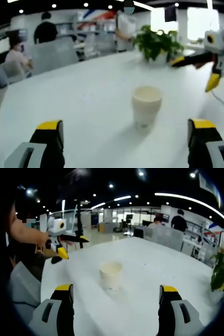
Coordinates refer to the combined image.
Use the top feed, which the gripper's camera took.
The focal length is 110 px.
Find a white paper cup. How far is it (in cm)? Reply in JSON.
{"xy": [146, 105], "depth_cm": 21.3}
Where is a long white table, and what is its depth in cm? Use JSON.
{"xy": [75, 101], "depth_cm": 40.3}
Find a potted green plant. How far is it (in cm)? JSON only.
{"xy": [156, 44], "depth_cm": 69.4}
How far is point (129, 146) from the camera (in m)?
0.222
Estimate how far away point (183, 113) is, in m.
0.311
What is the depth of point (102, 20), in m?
5.097
